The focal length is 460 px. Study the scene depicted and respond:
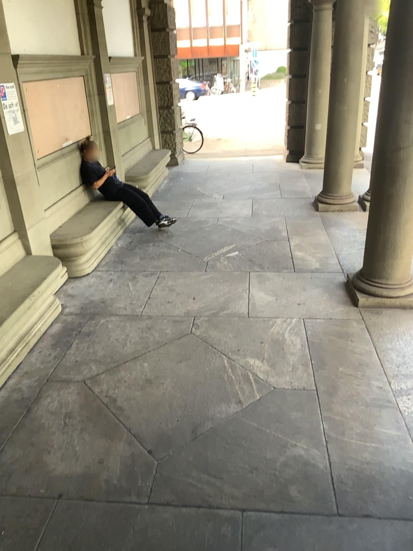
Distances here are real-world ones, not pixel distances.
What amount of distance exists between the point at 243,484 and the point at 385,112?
3.01 meters

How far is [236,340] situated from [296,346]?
50cm

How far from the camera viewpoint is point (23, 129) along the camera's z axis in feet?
13.7

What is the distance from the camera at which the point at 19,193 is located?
165 inches

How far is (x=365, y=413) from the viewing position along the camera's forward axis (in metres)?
2.96

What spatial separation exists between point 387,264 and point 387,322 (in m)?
0.52

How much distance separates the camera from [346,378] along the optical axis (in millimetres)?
3293

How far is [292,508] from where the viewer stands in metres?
2.34

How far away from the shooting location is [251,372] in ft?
11.2

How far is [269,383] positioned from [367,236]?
1.71 metres

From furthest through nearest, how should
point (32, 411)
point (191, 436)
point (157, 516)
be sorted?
point (32, 411), point (191, 436), point (157, 516)

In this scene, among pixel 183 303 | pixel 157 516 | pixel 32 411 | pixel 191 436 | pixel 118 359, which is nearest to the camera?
pixel 157 516

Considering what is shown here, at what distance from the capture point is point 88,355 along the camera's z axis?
12.1ft

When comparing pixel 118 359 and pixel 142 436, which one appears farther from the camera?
pixel 118 359

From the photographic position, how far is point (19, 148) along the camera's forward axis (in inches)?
163

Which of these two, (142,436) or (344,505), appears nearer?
(344,505)

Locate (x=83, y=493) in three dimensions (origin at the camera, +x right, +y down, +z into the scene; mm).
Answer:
(-659, 1209, 2479)

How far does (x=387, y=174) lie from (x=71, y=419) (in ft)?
10.2

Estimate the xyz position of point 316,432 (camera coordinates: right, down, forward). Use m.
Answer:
(0.68, 1.01, 2.83)

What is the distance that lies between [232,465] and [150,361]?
46.8 inches

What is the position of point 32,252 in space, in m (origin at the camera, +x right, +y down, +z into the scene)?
(-1.70, -0.17, 4.49)

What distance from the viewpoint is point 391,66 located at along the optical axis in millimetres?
3723

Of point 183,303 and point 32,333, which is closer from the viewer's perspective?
point 32,333
